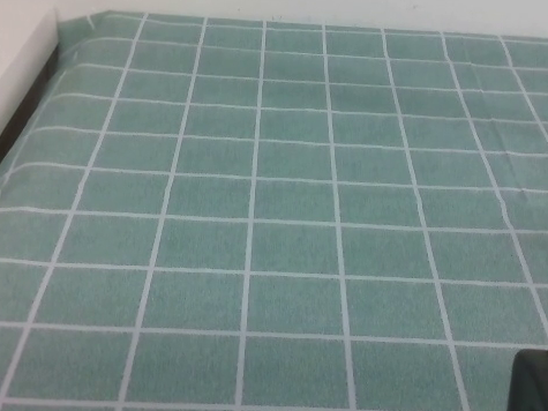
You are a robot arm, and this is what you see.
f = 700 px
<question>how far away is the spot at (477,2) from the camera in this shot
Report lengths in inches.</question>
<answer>23.8 inches.</answer>
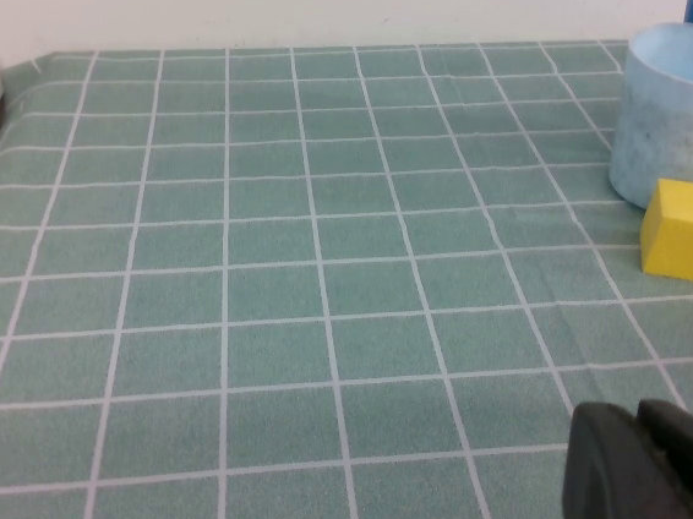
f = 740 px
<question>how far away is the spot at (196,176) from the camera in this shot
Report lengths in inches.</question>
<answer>18.1 inches.</answer>
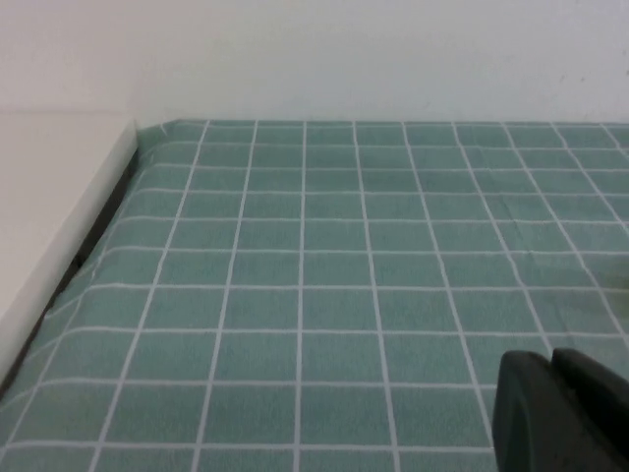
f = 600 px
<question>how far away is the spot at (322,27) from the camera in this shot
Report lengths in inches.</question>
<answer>22.7 inches.</answer>
